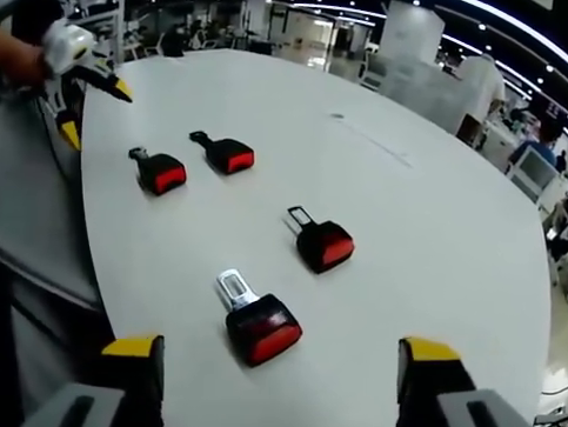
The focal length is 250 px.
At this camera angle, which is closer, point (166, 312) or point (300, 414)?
point (300, 414)

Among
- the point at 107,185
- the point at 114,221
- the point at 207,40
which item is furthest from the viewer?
the point at 207,40

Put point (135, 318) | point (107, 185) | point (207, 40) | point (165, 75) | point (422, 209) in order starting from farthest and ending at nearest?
point (207, 40), point (165, 75), point (422, 209), point (107, 185), point (135, 318)

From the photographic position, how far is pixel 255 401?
152 millimetres

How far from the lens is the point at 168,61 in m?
1.158

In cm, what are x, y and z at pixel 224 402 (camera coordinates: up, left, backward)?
(-14.6, 4.5, -14.7)

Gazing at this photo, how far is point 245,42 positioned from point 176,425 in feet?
19.735

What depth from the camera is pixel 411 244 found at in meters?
0.312

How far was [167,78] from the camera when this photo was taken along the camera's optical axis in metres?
0.808

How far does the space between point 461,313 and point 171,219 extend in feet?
1.259

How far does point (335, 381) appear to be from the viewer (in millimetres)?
173

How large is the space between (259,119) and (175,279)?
422 mm

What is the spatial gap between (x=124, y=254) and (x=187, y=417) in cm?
17.9

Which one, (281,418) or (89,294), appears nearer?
(281,418)

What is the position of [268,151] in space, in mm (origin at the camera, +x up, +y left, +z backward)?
(109, 26, -424)

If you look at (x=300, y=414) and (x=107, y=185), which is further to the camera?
(x=107, y=185)

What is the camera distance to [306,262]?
26.2cm

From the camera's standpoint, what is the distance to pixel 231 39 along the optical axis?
4.430 meters

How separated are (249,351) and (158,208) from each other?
21.0cm

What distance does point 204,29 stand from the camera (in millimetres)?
4050

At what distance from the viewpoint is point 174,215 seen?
0.280 m

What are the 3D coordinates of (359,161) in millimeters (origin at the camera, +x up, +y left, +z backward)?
(100, -144, -456)

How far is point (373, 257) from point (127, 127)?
0.538m
